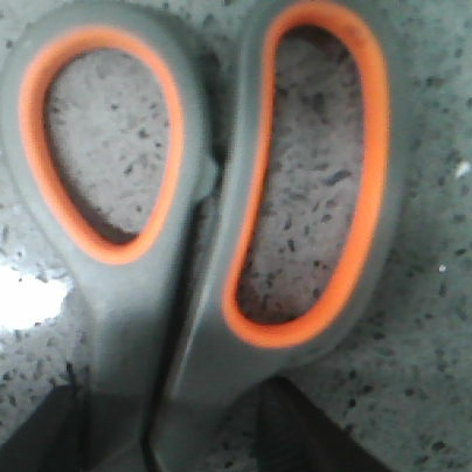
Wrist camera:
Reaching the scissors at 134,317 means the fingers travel one centimetre to the left, two centimetres up and zero centimetres forward.
